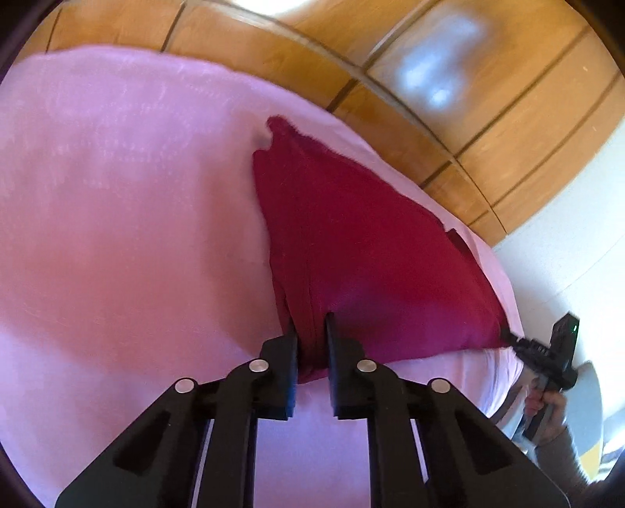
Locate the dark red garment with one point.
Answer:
(363, 250)

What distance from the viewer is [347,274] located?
0.499 ft

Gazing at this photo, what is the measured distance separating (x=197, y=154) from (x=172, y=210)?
0.239 ft

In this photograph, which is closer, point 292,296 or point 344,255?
point 292,296

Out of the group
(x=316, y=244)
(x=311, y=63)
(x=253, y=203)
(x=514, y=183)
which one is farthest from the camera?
(x=514, y=183)

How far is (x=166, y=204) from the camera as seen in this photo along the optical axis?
5.60 inches

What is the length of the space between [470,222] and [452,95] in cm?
55.6

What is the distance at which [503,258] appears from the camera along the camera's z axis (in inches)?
38.85

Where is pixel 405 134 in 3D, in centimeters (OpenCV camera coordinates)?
(22.5, -32.1, 52.0)

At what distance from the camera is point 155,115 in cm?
17.4

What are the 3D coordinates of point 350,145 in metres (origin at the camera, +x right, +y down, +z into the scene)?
(0.069, -0.227, 0.434)

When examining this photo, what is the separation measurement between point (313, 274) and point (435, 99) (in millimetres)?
572

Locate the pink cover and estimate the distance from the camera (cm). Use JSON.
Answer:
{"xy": [116, 234], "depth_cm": 11.0}

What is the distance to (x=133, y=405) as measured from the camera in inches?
2.91

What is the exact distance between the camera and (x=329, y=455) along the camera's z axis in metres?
0.114

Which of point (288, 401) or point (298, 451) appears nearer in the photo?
point (288, 401)

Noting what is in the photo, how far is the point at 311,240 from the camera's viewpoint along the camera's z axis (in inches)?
6.13

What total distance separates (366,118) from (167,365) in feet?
1.892

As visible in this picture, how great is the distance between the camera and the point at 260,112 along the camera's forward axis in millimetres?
295
